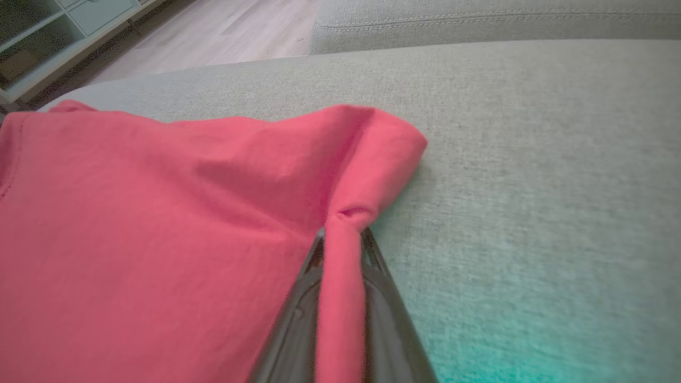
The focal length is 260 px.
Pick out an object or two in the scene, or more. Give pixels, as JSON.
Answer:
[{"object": "fabric", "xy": [160, 224]}]

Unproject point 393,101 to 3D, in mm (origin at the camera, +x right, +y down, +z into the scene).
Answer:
(31, -65, 154)

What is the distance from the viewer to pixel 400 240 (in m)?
0.099

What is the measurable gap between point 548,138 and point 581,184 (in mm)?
28

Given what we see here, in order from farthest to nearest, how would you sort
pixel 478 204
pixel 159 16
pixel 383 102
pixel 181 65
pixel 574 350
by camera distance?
pixel 159 16 → pixel 181 65 → pixel 383 102 → pixel 478 204 → pixel 574 350

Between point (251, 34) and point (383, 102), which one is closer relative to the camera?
point (383, 102)

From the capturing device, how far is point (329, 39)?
14.49 inches

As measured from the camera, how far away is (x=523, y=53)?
0.173 m

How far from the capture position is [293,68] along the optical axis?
222mm

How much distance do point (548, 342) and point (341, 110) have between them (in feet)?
0.347

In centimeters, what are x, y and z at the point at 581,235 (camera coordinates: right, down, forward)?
(8.2, 0.8, 8.7)

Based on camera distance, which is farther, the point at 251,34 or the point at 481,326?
the point at 251,34

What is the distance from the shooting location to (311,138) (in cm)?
10.7

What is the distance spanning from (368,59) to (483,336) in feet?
0.674

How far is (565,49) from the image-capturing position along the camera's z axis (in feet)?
0.557

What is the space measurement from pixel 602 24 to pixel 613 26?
1.1cm

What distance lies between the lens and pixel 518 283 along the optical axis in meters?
0.083

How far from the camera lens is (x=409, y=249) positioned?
0.317 ft
